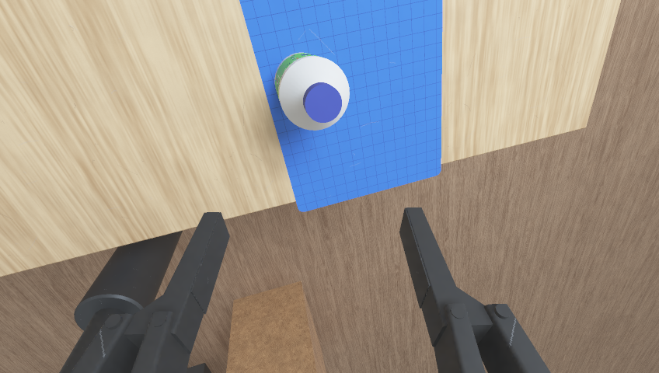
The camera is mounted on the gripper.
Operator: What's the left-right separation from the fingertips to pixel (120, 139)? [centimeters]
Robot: 23 to the left
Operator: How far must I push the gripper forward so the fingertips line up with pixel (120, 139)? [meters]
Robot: 0.20
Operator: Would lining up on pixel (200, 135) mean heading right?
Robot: No.
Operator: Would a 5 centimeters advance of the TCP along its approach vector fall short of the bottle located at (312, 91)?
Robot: Yes.
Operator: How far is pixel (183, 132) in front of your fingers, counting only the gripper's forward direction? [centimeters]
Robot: 21
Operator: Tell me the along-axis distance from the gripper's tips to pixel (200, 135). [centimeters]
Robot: 21
